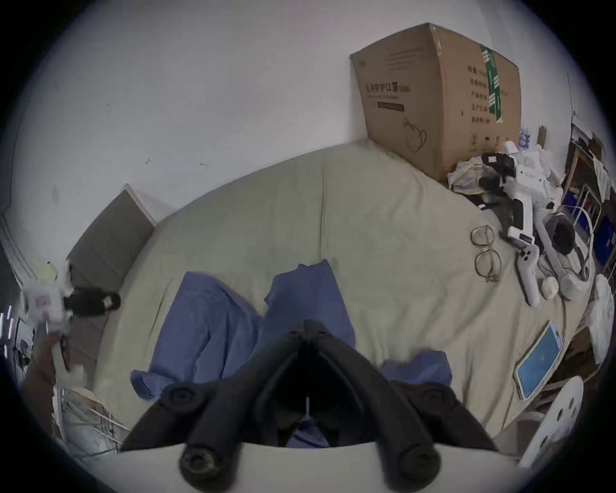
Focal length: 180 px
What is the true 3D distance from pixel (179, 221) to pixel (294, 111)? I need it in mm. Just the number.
825
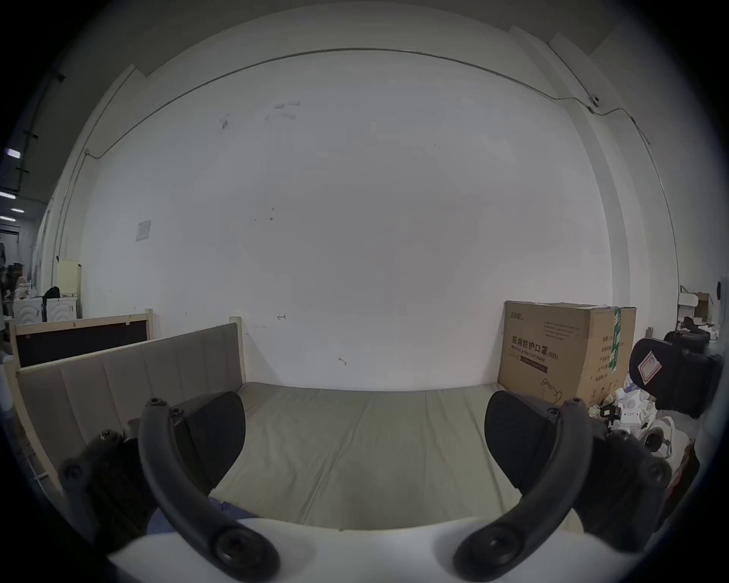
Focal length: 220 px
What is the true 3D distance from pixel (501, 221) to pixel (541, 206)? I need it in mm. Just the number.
408
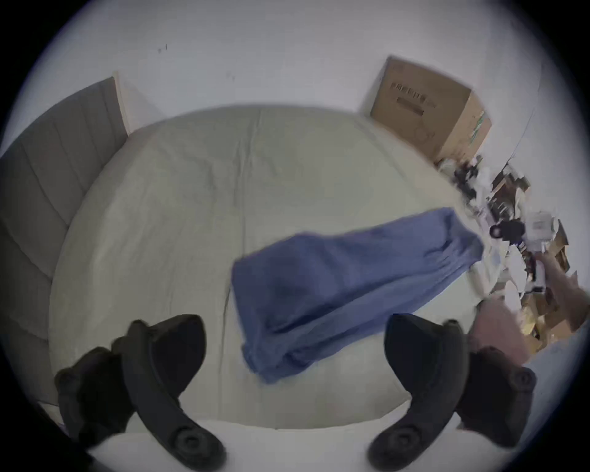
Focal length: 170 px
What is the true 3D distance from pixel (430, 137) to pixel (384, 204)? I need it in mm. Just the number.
701
